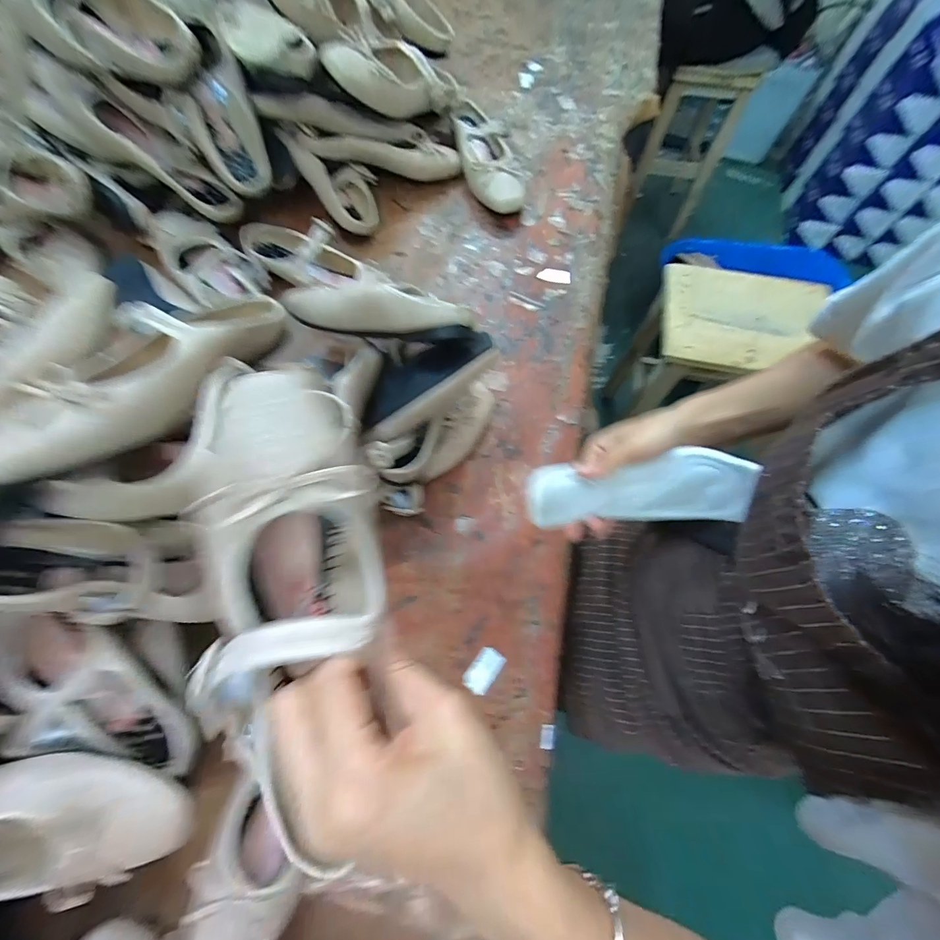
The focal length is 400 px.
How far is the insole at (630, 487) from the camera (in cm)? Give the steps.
Opposite edges: (525, 490), (758, 480)
Actual size across the line of sight ≈ 21.2 cm
Size in the image = √((758 − 525)² + (490 − 480)²) = 233 px
Distance = focal length × actual size ÷ size in the image = 400 × 21.2 ÷ 233 = 36.4 cm
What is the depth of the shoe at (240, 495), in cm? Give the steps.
Opposite edges: (246, 373), (266, 695)
Actual size across the line of sight ≈ 16.2 cm
Size in the image = √((266 − 246)² + (695 − 373)²) = 323 px
Distance = focal length × actual size ÷ size in the image = 400 × 16.2 ÷ 323 = 20.1 cm
